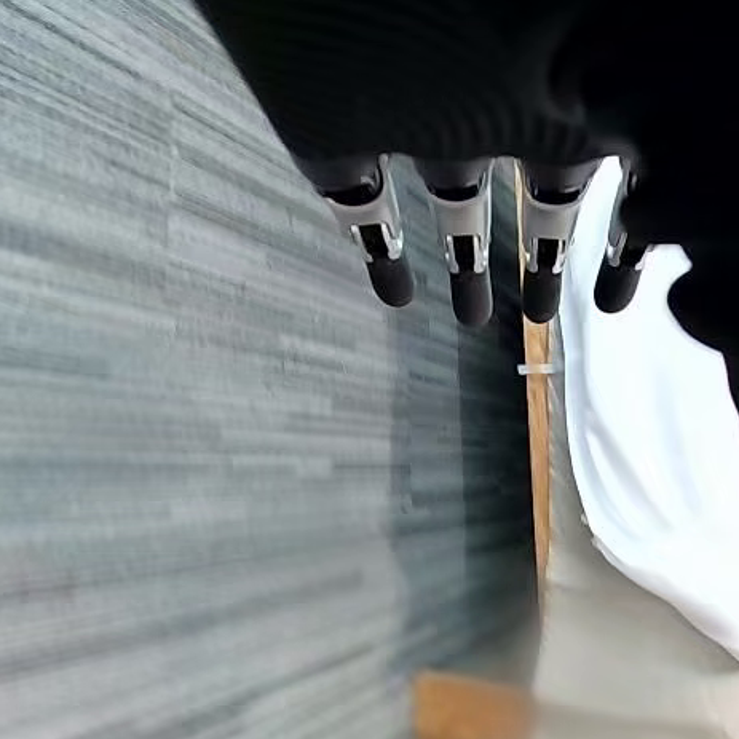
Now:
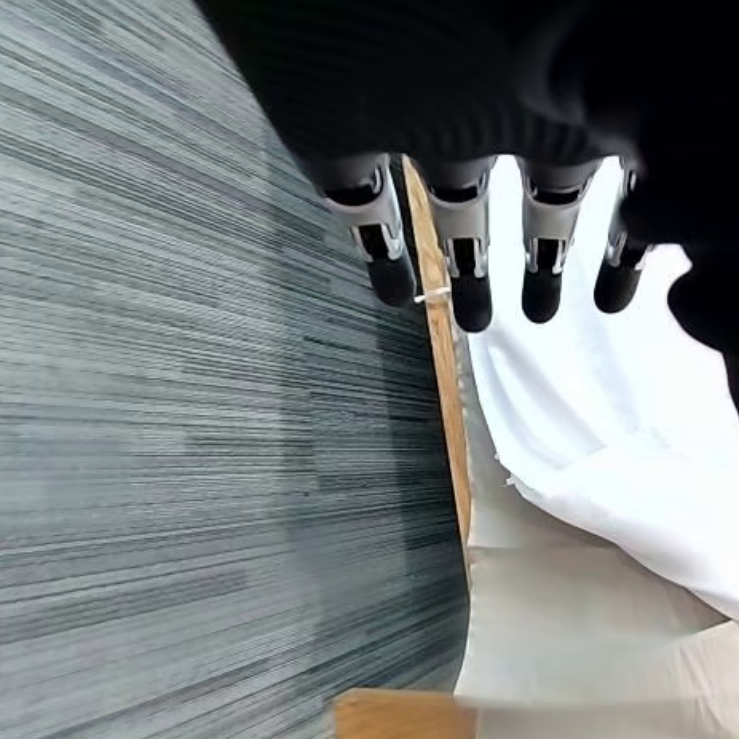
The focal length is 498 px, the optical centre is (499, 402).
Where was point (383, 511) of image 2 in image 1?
[453, 524]
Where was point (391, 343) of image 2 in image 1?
[467, 375]
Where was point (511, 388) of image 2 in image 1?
[604, 460]
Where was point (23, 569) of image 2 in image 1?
[230, 570]
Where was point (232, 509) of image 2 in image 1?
[356, 522]
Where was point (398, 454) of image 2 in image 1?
[465, 474]
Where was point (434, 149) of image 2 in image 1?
on the gripper
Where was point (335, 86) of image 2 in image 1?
on the gripper
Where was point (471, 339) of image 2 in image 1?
[572, 412]
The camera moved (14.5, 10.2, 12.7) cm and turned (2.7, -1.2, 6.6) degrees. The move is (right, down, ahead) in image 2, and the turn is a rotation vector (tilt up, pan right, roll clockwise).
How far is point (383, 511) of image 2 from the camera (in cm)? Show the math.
Same point in image 1: (453, 524)
Lens distortion: small
Without the rotation = (453, 524) rotated by (-2.7, 1.2, -6.6) degrees = (479, 553)
Parallax in x = 479 - 383 = 96 px
Pixels from centre = 479 - 499 = -20 px
Depth = (focal length × move right - pixels from centre × move ahead) / parallax = (498 × 14.5 - (-20) × 12.7) / 96 = (7221 - (-254)) / 96 = 7475 / 96 = 77.9 cm
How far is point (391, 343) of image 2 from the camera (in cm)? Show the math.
Same point in image 1: (467, 375)
Lens distortion: small
Without the rotation = (467, 375) rotated by (-2.7, 1.2, -6.6) degrees = (476, 402)
Parallax in x = 476 - 391 = 85 px
Pixels from centre = 476 - 499 = -23 px
Depth = (focal length × move right - pixels from centre × move ahead) / parallax = (498 × 14.5 - (-23) × 12.7) / 85 = (7221 - (-292.1)) / 85 = 7513.1 / 85 = 88.4 cm
